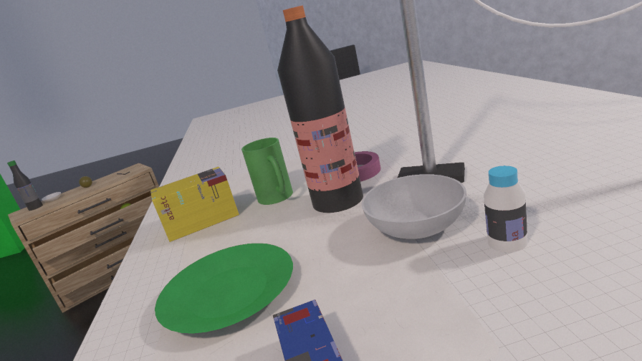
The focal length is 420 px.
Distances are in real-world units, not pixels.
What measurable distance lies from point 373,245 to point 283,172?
0.260 meters

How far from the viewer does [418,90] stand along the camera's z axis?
0.641 m

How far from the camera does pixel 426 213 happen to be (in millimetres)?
596

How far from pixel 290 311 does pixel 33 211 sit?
76.18 inches

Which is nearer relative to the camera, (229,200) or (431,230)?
(431,230)

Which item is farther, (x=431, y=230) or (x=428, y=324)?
(x=431, y=230)

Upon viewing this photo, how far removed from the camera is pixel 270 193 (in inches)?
29.52

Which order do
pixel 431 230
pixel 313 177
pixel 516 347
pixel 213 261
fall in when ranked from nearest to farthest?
pixel 516 347
pixel 431 230
pixel 213 261
pixel 313 177

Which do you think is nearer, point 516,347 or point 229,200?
point 516,347

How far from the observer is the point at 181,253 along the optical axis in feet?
2.175

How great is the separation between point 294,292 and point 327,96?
0.281 m

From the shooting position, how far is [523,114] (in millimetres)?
897

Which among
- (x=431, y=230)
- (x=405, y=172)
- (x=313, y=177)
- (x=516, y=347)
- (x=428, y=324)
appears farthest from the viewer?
(x=405, y=172)

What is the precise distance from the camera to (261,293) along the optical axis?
1.667ft

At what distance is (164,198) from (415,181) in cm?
40.3

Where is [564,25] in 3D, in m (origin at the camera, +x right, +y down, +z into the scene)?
(0.322, -0.206, 0.553)

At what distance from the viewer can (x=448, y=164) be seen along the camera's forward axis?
70.9cm

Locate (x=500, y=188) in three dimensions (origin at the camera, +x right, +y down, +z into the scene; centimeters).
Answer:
(19.8, 0.8, 46.0)

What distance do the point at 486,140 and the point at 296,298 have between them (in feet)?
1.708

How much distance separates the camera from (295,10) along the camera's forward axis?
0.584m

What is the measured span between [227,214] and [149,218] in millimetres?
199

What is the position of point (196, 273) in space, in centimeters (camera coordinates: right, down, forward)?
(-17.0, 12.7, 57.2)

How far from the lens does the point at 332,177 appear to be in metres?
0.649
